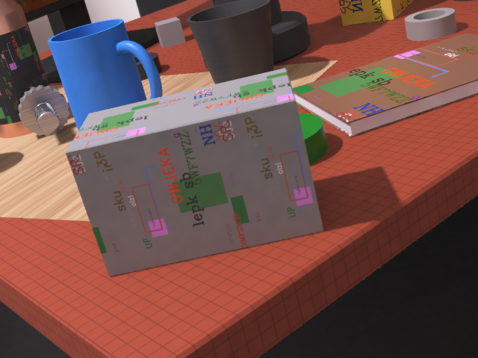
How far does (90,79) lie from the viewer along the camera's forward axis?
1.977 ft

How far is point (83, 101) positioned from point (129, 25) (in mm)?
641

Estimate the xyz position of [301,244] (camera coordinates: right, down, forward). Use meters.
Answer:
(0.034, 0.036, 0.393)

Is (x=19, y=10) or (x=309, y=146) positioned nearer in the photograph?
(x=309, y=146)

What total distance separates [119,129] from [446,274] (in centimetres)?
148.9

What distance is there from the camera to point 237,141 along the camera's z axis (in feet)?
1.24

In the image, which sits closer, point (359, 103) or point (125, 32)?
point (359, 103)

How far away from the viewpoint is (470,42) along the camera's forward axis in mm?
623

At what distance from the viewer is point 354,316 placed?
1677 millimetres

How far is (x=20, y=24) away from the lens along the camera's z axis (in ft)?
2.33

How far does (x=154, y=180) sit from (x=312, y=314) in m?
0.11

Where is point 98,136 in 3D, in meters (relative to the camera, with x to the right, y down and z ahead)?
(-0.077, -0.023, 0.391)

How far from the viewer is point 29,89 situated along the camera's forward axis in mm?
723

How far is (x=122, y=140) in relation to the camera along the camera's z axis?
0.38 m

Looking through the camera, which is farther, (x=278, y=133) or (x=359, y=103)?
(x=359, y=103)

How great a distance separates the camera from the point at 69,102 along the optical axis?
2.059 ft

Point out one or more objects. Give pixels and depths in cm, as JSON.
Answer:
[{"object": "block", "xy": [169, 32], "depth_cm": 97.0}, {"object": "box", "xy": [196, 173], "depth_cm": 38.5}]

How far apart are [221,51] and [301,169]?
0.31 meters
